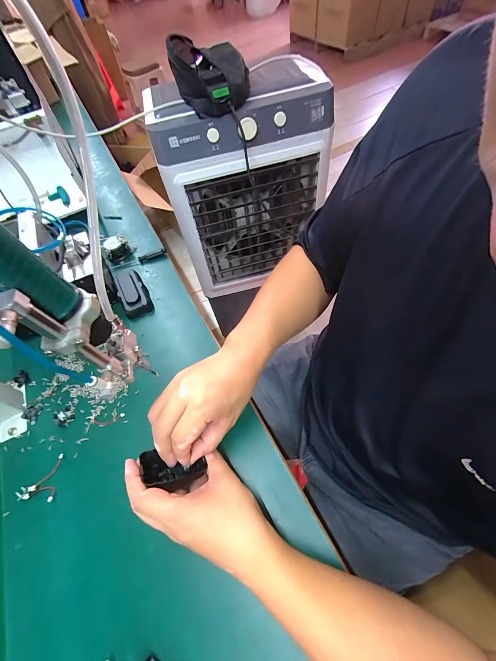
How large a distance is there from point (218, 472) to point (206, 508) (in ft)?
0.137

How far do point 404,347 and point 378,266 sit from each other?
0.082 m

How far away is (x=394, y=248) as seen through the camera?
0.873 ft

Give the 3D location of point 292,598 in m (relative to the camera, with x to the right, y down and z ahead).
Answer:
(0.038, 0.228, 0.243)

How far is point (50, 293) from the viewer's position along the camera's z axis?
199mm

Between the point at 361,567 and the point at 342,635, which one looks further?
the point at 361,567

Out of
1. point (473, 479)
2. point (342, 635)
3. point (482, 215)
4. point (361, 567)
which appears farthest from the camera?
point (361, 567)

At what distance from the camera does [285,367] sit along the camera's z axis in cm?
53.3

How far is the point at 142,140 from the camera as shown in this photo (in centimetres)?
199.4

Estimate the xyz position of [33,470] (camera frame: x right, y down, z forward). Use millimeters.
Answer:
(-289, 188, 383)

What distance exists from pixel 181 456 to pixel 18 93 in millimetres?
849

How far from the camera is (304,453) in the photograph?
1.632 ft

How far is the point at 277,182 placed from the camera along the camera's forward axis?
2.418ft

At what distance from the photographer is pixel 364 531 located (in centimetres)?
43.6

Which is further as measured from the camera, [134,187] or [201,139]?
[134,187]

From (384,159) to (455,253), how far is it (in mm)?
111

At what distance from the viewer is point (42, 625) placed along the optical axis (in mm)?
300

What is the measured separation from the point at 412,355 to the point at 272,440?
206 millimetres

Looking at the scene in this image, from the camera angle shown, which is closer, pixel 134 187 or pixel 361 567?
pixel 361 567

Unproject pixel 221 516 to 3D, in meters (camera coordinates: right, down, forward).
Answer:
(-0.026, 0.177, 0.271)

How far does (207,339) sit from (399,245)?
0.331 m

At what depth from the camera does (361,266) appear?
308 mm

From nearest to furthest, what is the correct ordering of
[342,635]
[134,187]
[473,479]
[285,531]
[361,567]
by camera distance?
[342,635] < [473,479] < [285,531] < [361,567] < [134,187]
